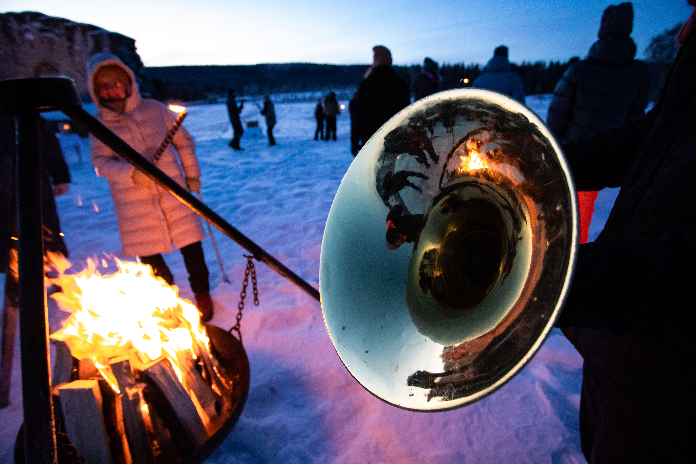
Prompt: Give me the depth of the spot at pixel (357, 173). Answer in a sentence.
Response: The depth is 63.2 cm.

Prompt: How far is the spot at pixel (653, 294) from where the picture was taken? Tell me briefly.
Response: Somewhere near 40.0 cm.

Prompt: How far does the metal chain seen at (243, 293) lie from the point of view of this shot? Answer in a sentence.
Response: The camera is 90.7 cm from the metal chain seen at (243, 293).

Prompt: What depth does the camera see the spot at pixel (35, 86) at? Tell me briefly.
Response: 55.9 cm, roughly.

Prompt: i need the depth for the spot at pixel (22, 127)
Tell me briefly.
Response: Maybe 57.2 cm.

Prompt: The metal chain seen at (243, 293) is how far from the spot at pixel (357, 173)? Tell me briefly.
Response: Somewhere around 46.3 cm.

